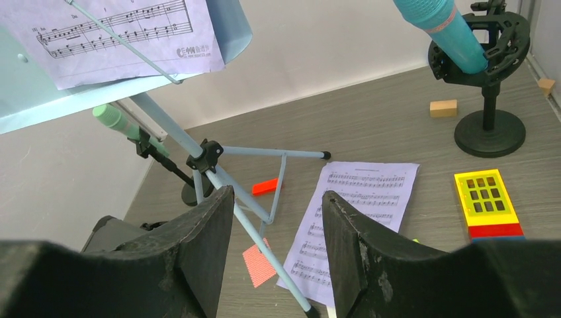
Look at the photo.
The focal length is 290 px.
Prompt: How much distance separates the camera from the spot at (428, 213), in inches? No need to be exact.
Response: 20

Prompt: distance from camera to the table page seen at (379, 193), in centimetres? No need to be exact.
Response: 55

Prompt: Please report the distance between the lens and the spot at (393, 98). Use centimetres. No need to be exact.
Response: 71

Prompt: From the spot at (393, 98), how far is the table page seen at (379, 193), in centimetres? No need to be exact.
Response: 28

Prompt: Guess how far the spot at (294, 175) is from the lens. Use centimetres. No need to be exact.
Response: 70

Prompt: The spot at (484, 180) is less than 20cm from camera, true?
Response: No.

